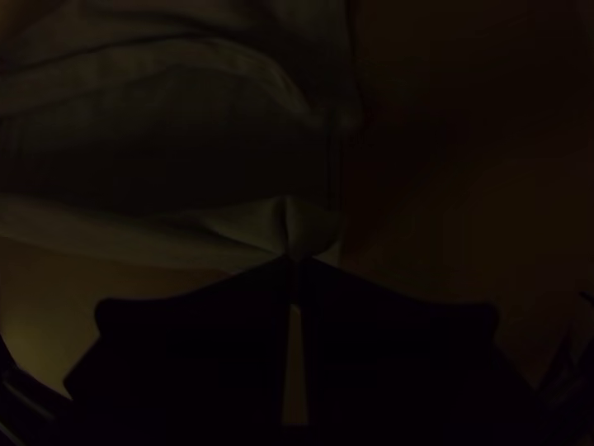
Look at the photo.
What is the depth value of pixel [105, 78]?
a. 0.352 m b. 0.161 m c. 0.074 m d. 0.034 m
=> b
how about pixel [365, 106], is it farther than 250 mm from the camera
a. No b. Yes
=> a
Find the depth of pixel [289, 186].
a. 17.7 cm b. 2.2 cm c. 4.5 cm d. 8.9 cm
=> a
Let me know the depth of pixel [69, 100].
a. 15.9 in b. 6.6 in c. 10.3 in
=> b
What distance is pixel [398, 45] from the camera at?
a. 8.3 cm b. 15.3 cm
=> b
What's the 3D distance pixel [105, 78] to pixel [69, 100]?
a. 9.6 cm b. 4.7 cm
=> b
